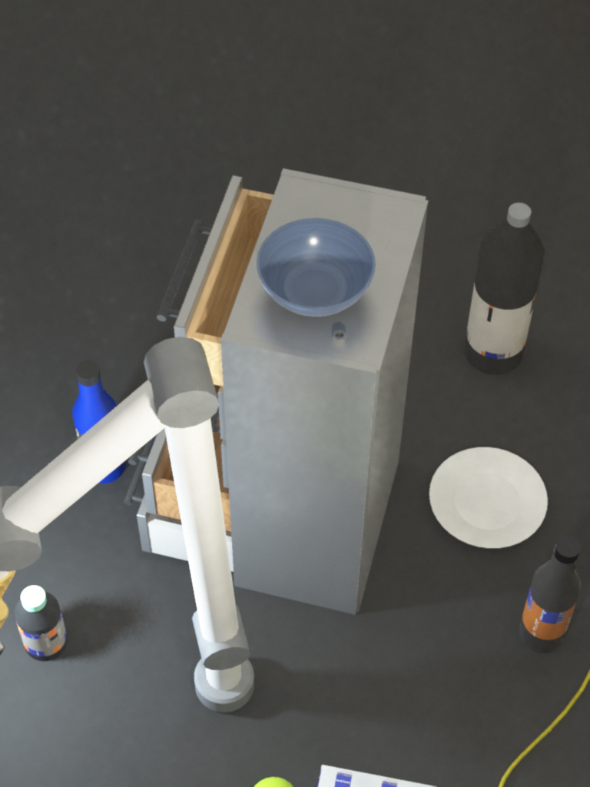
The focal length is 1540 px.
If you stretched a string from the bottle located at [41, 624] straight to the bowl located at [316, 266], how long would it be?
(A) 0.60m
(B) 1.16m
A

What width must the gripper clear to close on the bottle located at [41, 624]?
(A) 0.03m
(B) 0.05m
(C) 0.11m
B

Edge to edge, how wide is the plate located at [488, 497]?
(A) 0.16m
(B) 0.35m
A

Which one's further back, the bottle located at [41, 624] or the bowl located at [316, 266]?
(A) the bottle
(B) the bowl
A

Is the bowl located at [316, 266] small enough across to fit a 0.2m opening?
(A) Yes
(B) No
A

